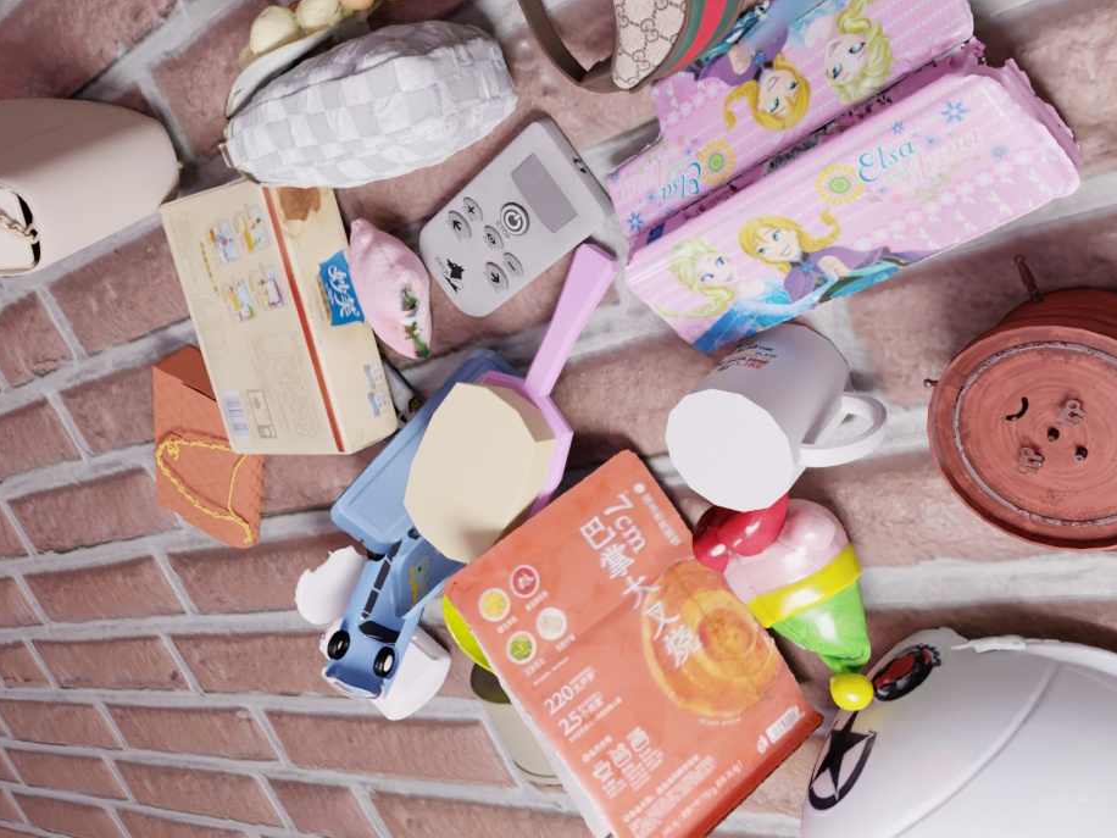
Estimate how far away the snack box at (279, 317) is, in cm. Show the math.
Edges: (240, 178), (319, 455)
Physical span ~ 21.7 cm
Apparent span = sqrt((319 - 240)**2 + (455 - 178)**2) = 288 px
Focal length ~ 1120 px
Depth = focal length * physical span / apparent span = 1120 * 21.7 / 288 = 84.4 cm
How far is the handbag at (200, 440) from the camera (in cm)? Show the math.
Edges: (197, 347), (203, 532)
Physical span ~ 16.9 cm
Apparent span = sqrt((203 - 197)**2 + (532 - 347)**2) = 185 px
Depth = focal length * physical span / apparent span = 1120 * 16.9 / 185 = 102.3 cm
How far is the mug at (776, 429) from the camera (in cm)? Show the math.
Edges: (692, 490), (846, 362)
Physical span ~ 11.2 cm
Apparent span = sqrt((846 - 692)**2 + (490 - 362)**2) = 200 px
Depth = focal length * physical span / apparent span = 1120 * 11.2 / 200 = 62.7 cm
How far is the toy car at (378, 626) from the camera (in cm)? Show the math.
Edges: (416, 537), (343, 694)
Physical span ~ 14.0 cm
Apparent span = sqrt((416 - 343)**2 + (694 - 537)**2) = 173 px
Depth = focal length * physical span / apparent span = 1120 * 14.0 / 173 = 90.6 cm
